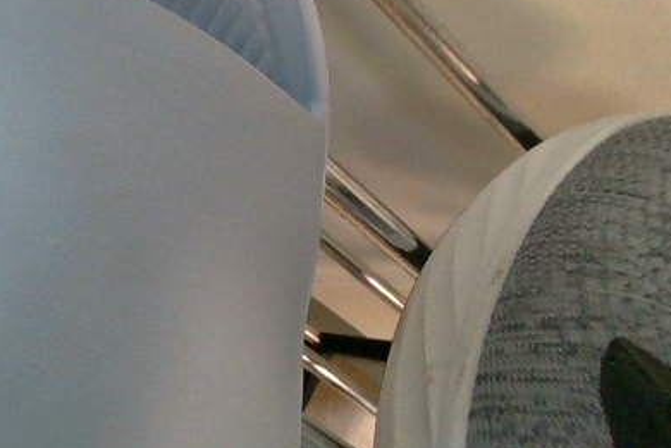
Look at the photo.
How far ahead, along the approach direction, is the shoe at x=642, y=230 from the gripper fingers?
approximately 6.1 centimeters
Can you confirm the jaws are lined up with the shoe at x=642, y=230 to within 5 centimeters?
no
